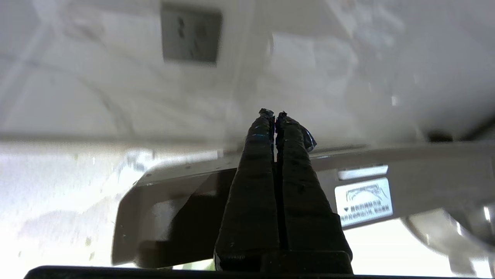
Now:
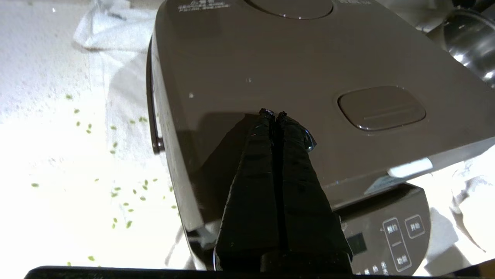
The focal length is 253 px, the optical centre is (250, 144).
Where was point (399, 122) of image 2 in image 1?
out of view
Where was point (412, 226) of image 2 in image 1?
out of view
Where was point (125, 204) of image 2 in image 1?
out of view
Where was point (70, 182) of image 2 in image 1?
out of view
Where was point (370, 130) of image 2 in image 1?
out of view
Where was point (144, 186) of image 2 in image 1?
out of view
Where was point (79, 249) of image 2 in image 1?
out of view
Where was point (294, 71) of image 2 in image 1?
out of view
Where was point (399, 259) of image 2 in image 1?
out of view
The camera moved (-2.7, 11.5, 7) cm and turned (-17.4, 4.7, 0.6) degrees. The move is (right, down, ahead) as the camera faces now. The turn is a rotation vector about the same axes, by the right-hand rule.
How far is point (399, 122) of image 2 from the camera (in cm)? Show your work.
In image 1: out of view, so can't triangulate
Depth by eye ≈ 19.0 cm
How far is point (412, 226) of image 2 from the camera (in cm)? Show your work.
In image 1: out of view, so can't triangulate
Depth by eye ≈ 22.9 cm
